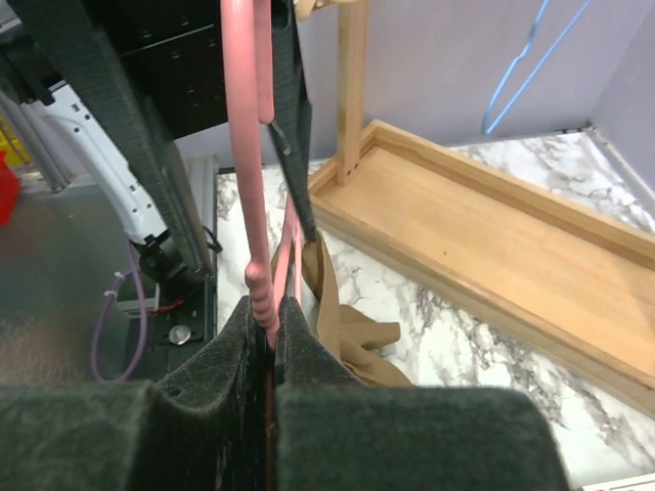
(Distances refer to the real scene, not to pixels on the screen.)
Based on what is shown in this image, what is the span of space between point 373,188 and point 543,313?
0.329 m

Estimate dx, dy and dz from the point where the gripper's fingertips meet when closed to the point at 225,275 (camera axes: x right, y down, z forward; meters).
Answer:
(-0.142, 0.028, 0.537)

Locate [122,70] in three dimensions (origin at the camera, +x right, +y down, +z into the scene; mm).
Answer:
(-69, -59, 144)

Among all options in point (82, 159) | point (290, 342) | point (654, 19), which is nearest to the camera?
point (290, 342)

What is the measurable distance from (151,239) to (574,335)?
0.570 m

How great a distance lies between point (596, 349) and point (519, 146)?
1.427ft

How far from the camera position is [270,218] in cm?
75.2

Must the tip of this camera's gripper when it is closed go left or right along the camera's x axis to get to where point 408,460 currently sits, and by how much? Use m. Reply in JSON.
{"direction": "right", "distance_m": 0.024}

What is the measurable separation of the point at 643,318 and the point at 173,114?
684 millimetres

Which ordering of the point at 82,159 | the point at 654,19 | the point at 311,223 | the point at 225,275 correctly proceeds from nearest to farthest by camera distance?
the point at 311,223 < the point at 82,159 < the point at 225,275 < the point at 654,19

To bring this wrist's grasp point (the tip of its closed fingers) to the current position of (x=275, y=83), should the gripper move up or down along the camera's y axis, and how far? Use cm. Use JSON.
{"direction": "up", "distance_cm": 7.6}

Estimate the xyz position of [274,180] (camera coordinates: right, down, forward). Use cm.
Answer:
(-9.8, -11.8, 80.5)

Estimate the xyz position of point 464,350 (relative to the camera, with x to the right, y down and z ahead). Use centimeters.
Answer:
(18.2, 14.1, 61.1)

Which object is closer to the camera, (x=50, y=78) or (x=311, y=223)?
(x=311, y=223)

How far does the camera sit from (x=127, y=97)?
0.476ft

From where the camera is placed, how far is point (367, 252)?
0.700 m

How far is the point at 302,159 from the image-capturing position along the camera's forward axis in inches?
6.34

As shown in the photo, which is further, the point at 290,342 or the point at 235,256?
the point at 235,256

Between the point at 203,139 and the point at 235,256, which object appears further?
the point at 203,139

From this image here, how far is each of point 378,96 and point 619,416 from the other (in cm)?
59.3

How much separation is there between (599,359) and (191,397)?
0.603 metres

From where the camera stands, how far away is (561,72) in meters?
0.832

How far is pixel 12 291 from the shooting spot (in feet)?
2.170

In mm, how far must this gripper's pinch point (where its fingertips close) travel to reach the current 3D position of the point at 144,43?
112

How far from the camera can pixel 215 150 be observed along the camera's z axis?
0.844 metres

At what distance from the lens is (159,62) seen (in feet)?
0.566

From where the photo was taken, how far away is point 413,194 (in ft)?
2.549
